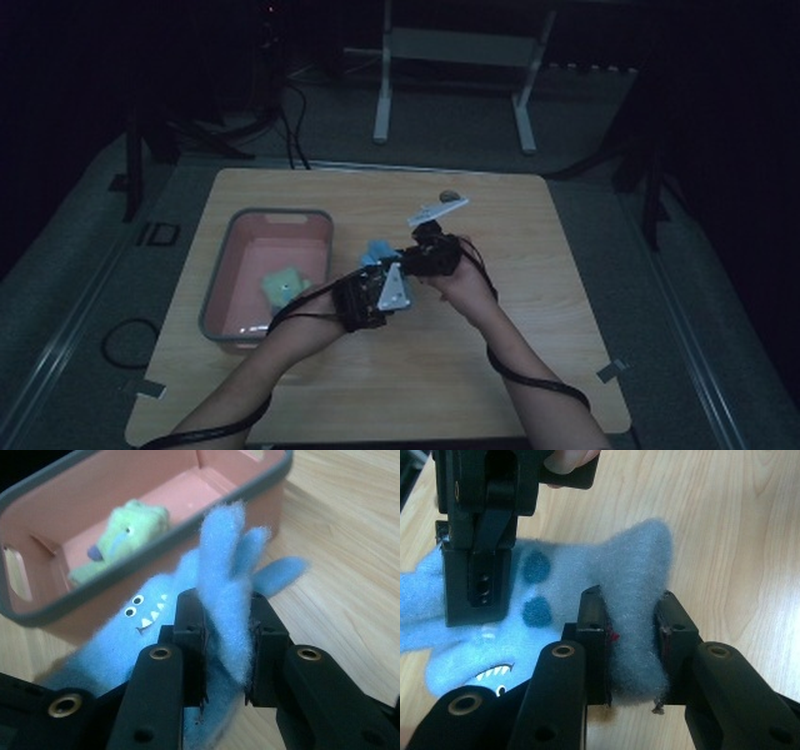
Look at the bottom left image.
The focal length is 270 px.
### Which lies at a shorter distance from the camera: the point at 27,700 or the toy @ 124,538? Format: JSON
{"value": "point at 27,700"}

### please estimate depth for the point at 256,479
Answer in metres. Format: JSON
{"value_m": 0.204}

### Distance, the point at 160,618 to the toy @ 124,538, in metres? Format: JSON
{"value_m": 0.191}

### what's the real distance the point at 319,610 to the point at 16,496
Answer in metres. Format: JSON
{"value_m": 0.331}

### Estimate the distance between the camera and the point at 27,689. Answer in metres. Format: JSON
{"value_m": 0.075}

